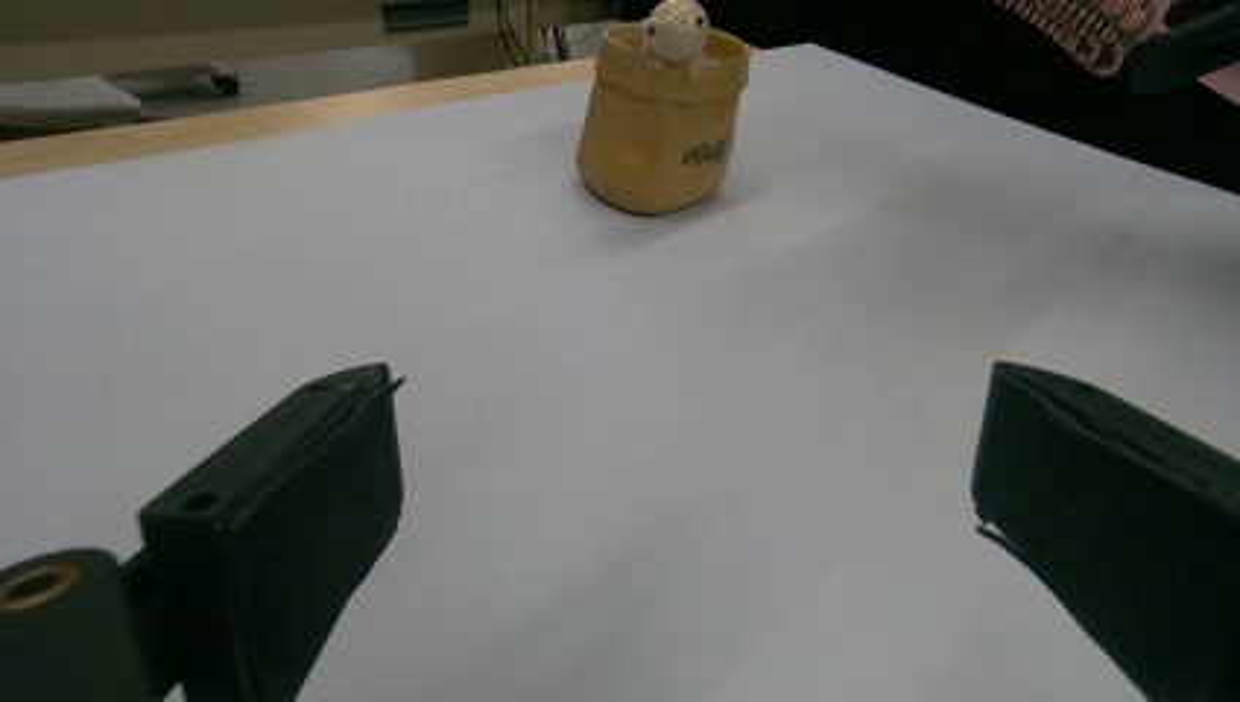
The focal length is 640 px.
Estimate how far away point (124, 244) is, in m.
0.265
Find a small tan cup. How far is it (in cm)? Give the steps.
Location: (665, 124)
Edge pixels: (593, 91), (735, 123)
Span in the image = sqrt((735 - 593)^2 + (123 - 91)^2) = 146 px
True span ≈ 7.4 cm
Distance from the camera = focal length * true span / span in the image = 640 * 7.4 / 146 = 32.4 cm
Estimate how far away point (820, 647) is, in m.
0.167
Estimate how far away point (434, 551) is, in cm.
17.6
